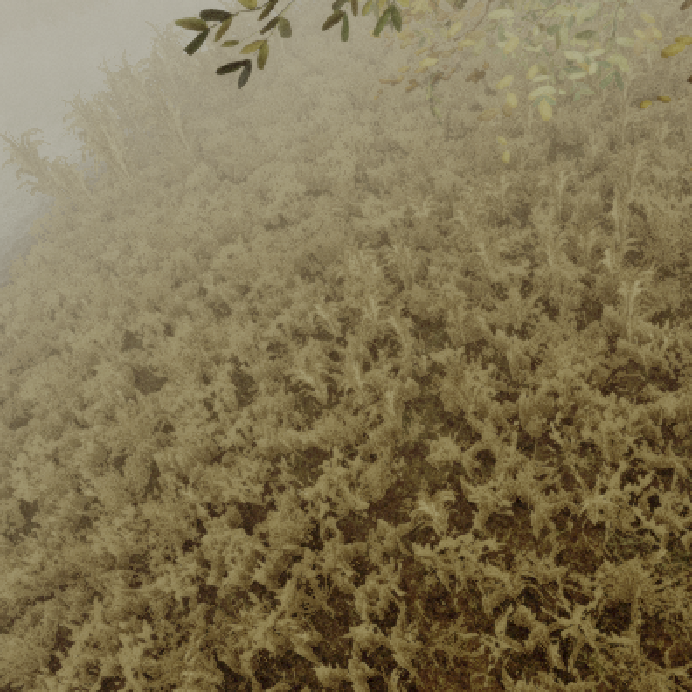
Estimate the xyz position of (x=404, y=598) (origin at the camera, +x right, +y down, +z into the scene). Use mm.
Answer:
(461, 2120, 5266)

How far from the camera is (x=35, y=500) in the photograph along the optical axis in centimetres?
707

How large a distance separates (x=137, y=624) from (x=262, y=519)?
149cm

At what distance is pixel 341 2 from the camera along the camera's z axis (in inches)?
123

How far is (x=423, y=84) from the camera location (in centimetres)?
988

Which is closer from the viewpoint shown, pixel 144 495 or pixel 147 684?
pixel 147 684

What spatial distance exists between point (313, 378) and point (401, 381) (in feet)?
3.24

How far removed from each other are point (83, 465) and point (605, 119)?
845cm

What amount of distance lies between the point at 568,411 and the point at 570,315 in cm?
94

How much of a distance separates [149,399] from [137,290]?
7.80 feet

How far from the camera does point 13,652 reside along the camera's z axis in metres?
5.35

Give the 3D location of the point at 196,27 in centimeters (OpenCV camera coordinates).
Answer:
(-64, -138, 219)

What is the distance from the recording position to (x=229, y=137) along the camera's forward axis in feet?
32.5

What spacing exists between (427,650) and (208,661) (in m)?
1.83

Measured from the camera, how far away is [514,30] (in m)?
9.90

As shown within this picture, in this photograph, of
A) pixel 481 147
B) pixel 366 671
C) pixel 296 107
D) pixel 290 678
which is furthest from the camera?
pixel 296 107

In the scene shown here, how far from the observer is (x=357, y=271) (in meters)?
6.92

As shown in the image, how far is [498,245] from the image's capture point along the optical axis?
6.50m

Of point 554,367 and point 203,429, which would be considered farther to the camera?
point 203,429

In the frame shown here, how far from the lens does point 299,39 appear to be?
12.8m

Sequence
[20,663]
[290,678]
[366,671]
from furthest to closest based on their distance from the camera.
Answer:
[20,663] → [290,678] → [366,671]

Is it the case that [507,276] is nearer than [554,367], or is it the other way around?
[554,367]

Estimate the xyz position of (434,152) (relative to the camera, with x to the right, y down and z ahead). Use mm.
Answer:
(1295, -2908, 8225)
